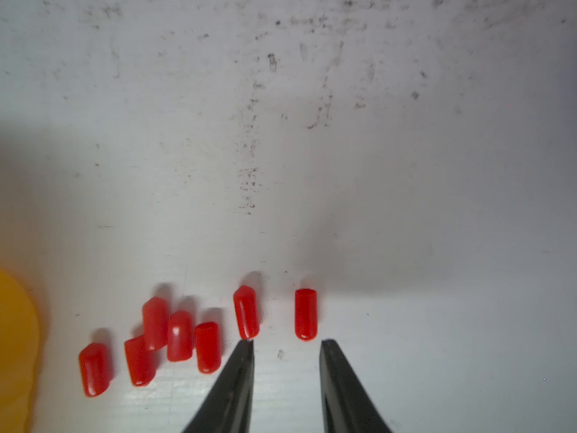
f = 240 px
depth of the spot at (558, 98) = 5.5 inches.
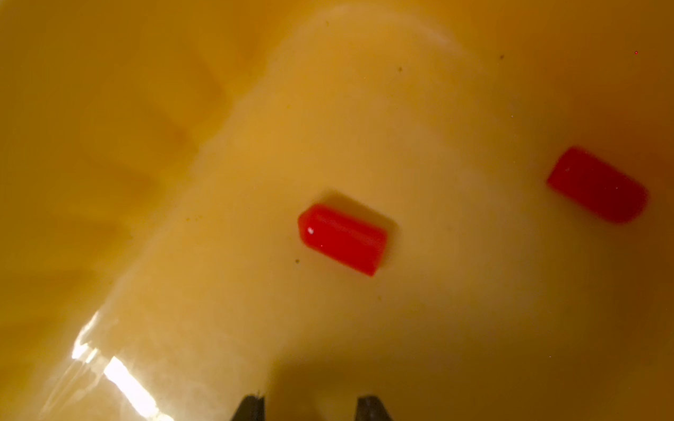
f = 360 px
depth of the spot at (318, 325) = 4.1 inches.
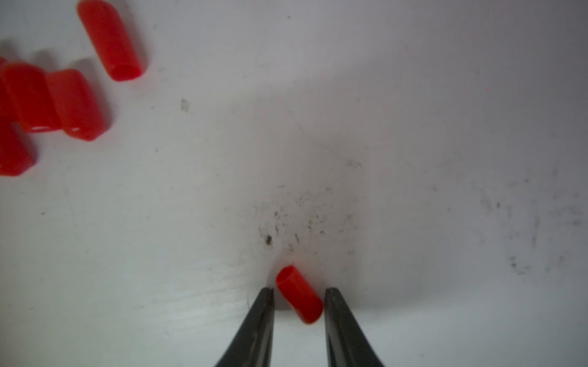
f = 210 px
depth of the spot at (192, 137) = 3.3 inches.
